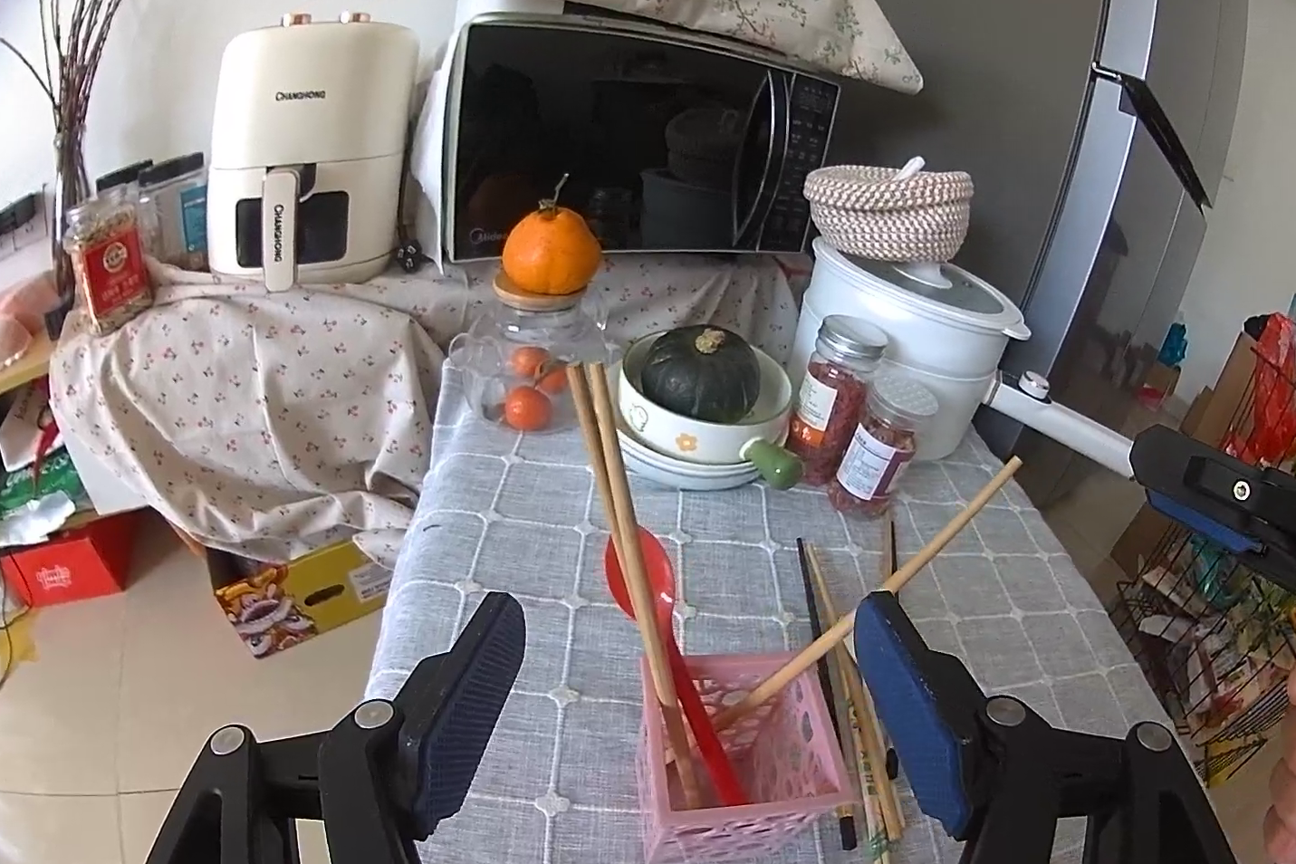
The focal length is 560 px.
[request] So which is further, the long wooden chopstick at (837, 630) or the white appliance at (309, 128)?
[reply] The white appliance
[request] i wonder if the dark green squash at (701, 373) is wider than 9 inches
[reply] Nope
